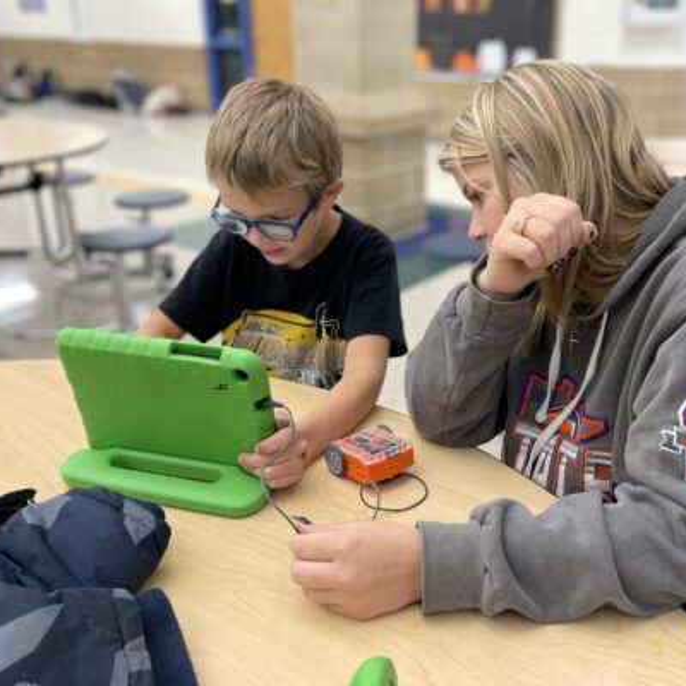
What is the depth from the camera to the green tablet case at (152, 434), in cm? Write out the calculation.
Opposite edges: (80, 419), (275, 419)
Actual size across the line of sight ≈ 23.2 cm
Size in pixels = 275 - 80 = 195 px
Focal length ≈ 790 px
Distance = focal length · actual size / size in pixels = 790 · 23.2 / 195 = 94.0 cm
